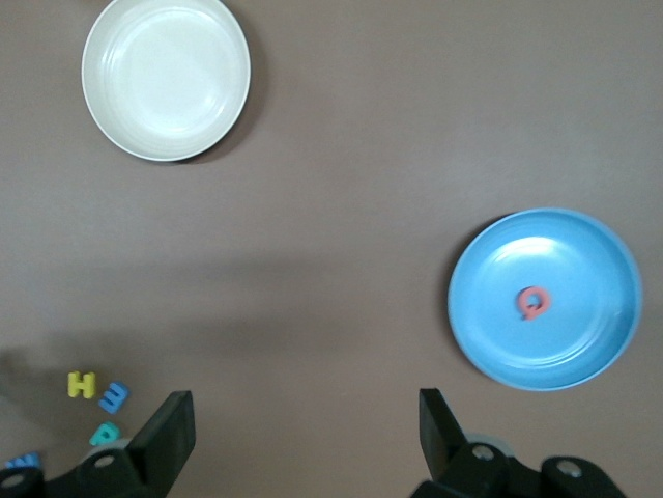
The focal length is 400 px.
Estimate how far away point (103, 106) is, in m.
0.466
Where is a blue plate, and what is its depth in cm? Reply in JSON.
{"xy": [546, 289], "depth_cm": 44.2}
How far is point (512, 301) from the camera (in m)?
0.446
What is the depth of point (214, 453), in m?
0.500
